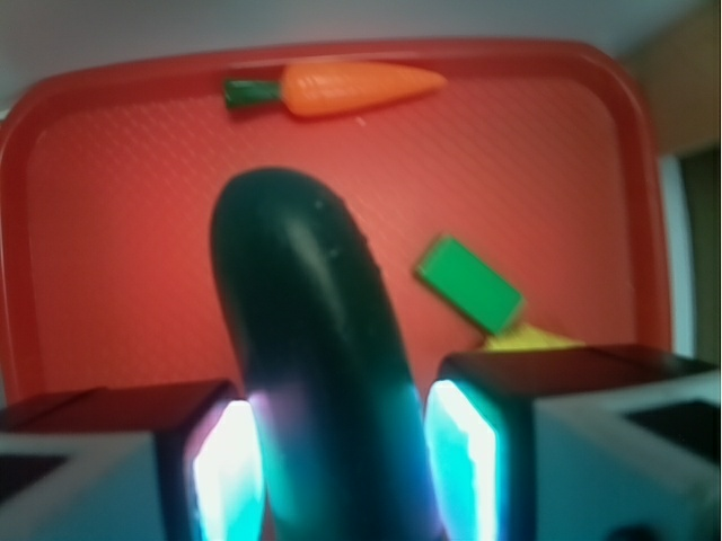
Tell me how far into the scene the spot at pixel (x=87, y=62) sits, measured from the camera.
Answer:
18.1 centimeters
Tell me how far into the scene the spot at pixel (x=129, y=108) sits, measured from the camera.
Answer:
20.0 centimeters
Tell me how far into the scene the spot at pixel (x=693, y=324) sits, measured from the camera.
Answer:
24.5 centimeters
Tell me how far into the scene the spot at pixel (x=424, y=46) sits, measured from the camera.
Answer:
19.5 centimeters
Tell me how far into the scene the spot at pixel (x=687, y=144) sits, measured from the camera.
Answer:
19.8 centimeters
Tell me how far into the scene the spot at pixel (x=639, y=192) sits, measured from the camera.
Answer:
22.3 centimeters
